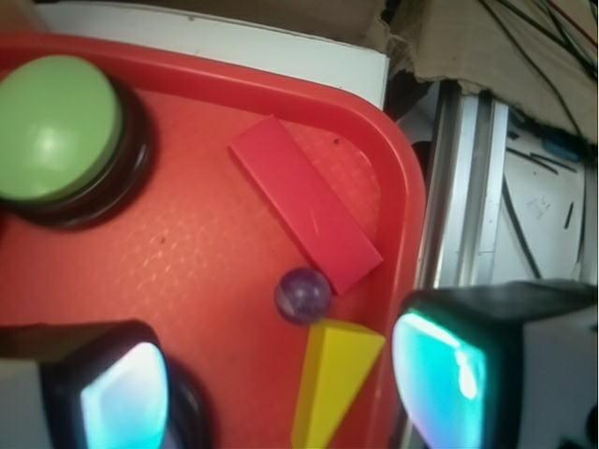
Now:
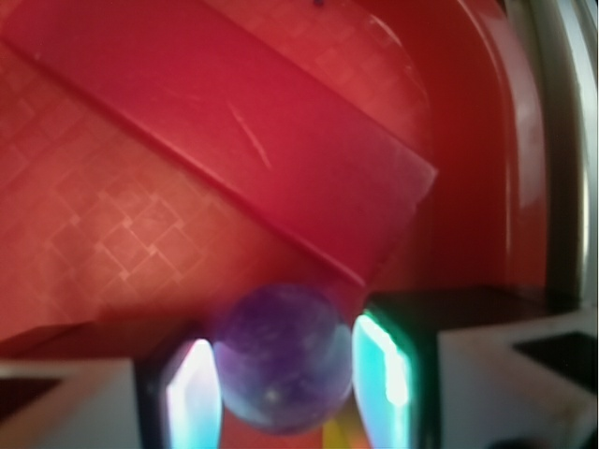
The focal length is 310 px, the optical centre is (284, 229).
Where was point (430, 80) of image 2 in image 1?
[380, 185]
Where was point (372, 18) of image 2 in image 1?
[359, 152]
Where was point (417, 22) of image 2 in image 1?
[378, 159]
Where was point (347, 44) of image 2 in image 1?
[345, 163]
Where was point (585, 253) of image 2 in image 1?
[438, 271]
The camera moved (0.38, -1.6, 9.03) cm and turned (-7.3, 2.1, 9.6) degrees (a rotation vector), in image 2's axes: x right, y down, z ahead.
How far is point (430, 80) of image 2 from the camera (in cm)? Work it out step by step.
Match in image 1: (380, 185)
Lens distortion: small
Without the rotation = (380, 185) rotated by (7.3, -2.1, -9.6) degrees = (358, 130)
Shift in x = 358 - 430 = -72 px
Pixels from centre = 358 - 284 = 74 px
Depth = (focal length * move right - pixels from centre * move ahead) / shift = (310 * 0.38 - 74 * 9.03) / (-72) = (117.8 - 668.22) / (-72) = -550.42 / (-72) = 7.6 cm
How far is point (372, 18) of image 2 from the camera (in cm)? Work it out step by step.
Match in image 1: (359, 152)
Lens distortion: too large to triangulate
Depth: about 7.5 cm
